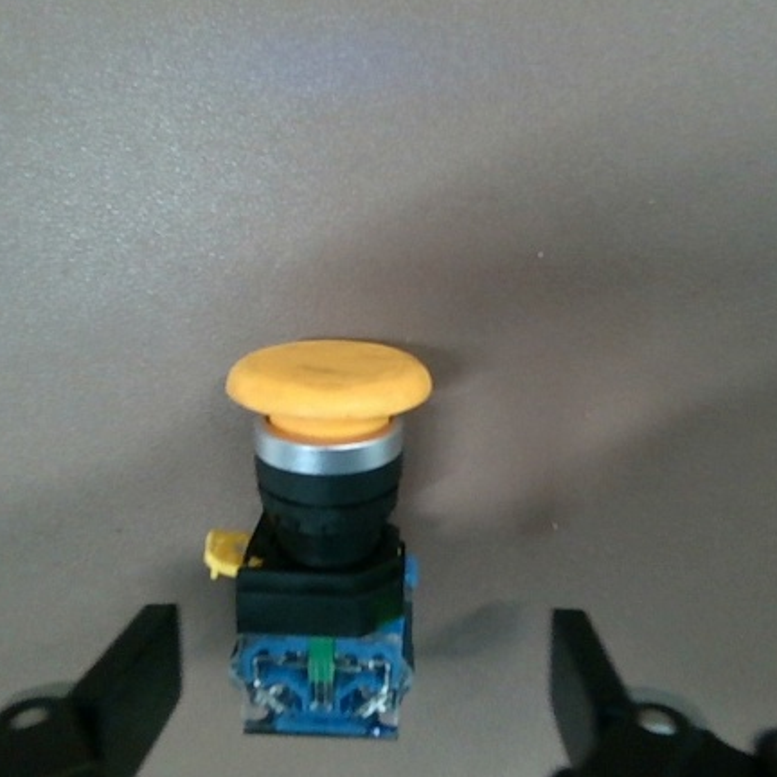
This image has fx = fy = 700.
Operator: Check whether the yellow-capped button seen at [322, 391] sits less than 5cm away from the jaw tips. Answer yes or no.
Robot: No.
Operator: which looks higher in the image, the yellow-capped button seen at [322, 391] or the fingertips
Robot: The yellow-capped button seen at [322, 391].
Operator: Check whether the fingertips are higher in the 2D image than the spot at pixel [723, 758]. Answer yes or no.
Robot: Yes.
